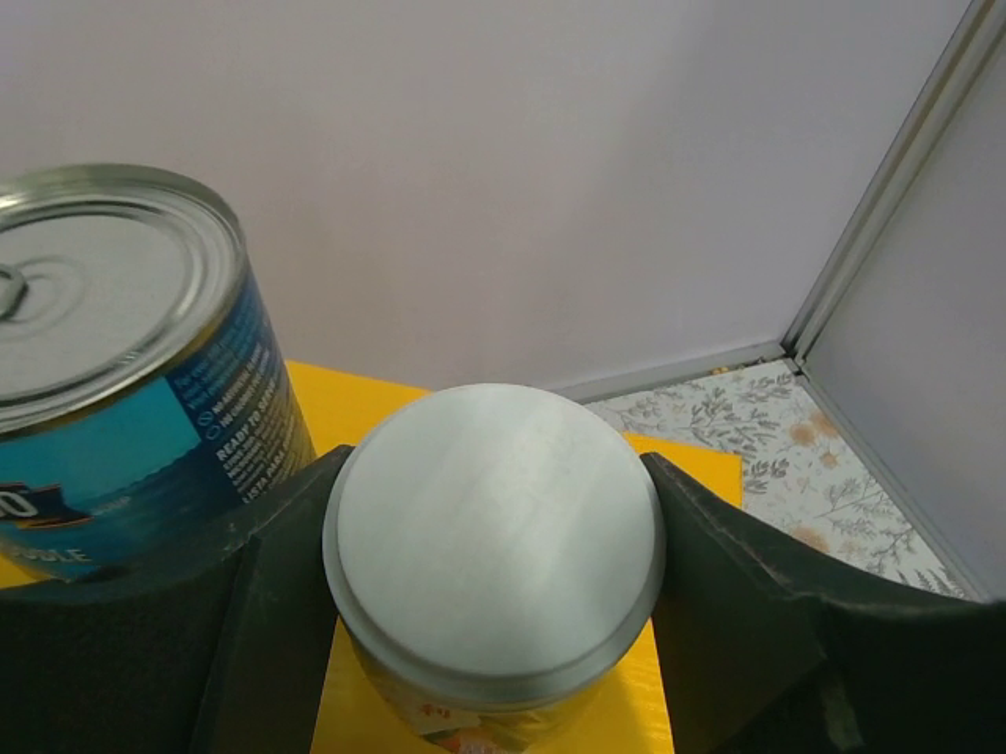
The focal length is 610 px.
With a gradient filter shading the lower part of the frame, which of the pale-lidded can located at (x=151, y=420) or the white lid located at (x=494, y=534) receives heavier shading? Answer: The white lid
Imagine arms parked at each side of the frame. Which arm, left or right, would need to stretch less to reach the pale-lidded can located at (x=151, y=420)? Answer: Left
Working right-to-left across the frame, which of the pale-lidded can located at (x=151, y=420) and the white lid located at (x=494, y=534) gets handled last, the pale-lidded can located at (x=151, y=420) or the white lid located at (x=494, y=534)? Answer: The pale-lidded can
